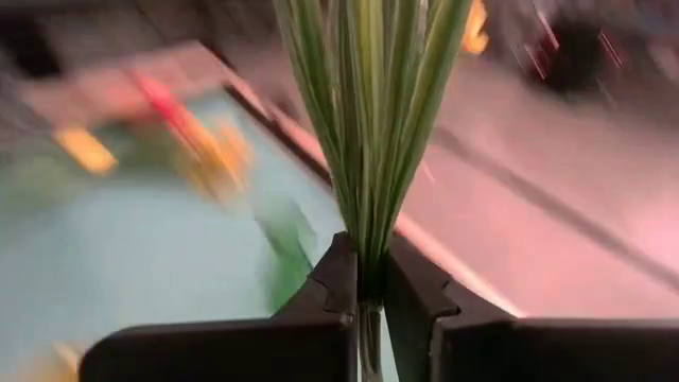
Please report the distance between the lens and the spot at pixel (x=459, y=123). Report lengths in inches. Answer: That's 90.7in.
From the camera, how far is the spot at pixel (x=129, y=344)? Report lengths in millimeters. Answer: Maybe 35mm.
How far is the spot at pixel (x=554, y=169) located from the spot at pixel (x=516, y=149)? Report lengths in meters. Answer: Looks like 0.245m.
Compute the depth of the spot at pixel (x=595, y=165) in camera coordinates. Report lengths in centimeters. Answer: Approximately 203.9cm.
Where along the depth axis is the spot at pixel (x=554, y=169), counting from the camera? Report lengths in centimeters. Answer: I'd say 200.0cm.
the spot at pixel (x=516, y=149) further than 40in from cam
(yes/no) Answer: yes
